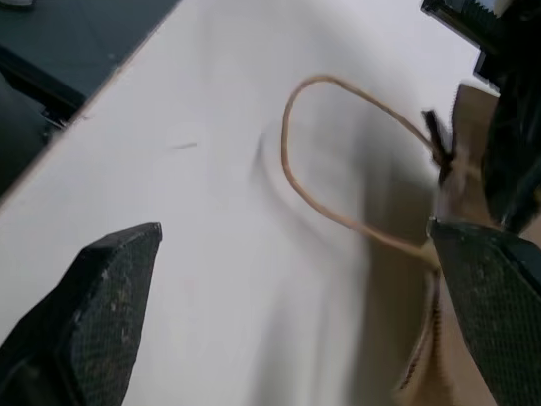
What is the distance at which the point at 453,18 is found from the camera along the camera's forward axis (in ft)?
0.549

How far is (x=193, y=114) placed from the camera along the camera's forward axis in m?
0.185

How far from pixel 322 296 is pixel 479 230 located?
0.107m

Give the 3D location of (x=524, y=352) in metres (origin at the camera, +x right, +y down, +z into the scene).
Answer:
(0.044, 0.026, 0.069)

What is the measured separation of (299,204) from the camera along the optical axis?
20.1cm

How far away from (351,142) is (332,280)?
0.312ft

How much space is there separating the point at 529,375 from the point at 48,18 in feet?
3.726

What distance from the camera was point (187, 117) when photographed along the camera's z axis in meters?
0.182

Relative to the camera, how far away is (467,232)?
0.294ft

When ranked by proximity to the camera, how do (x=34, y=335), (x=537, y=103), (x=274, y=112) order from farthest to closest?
1. (x=274, y=112)
2. (x=537, y=103)
3. (x=34, y=335)

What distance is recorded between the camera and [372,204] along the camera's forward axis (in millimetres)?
235

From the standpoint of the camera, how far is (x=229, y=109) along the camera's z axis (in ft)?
0.656

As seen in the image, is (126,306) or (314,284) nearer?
(126,306)

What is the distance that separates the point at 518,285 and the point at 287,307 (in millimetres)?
112

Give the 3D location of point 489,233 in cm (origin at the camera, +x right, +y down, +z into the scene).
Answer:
(4.7, 0.7, 8.6)

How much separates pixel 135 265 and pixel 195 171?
0.094 metres

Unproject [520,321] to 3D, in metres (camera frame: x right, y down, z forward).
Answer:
(0.044, 0.021, 0.070)

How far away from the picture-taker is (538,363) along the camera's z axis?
6.6cm

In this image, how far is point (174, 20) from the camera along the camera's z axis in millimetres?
203

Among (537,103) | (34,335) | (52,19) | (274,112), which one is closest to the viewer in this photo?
(34,335)

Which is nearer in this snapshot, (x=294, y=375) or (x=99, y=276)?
(x=99, y=276)

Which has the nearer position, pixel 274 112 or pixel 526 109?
pixel 526 109
